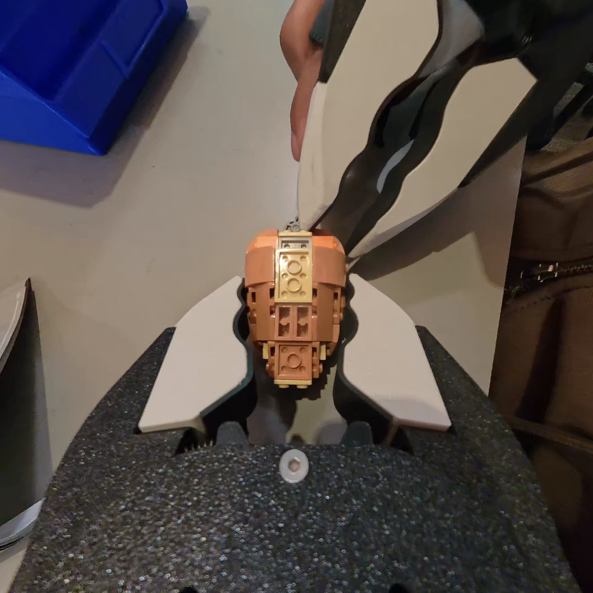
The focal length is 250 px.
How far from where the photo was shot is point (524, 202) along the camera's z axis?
154 mm

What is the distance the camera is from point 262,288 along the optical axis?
4.26 inches

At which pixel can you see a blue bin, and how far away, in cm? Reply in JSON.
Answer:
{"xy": [73, 73], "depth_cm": 16.1}

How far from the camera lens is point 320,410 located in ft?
0.44

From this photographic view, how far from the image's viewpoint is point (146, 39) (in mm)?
198

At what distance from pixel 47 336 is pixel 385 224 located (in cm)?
22.4

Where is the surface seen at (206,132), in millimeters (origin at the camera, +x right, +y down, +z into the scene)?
(-73, -133, 202)

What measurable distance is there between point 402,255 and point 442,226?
0.03 meters

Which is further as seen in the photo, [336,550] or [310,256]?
[310,256]

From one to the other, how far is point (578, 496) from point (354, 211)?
169 millimetres

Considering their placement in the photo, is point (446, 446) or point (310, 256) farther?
point (310, 256)

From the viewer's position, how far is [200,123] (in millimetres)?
205

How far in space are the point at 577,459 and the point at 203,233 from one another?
0.22 m

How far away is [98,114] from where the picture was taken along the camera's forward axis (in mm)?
181

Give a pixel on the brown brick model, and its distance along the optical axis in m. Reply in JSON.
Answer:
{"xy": [294, 308], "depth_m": 0.105}

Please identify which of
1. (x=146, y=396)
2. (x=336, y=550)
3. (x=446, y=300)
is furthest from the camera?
(x=446, y=300)

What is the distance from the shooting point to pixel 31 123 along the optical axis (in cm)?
18.5

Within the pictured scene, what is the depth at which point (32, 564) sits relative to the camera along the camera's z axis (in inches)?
1.62

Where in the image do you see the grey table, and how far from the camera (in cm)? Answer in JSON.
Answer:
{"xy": [154, 224], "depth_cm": 18.3}

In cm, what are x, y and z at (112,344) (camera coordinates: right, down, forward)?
(-11.9, 3.1, 16.0)
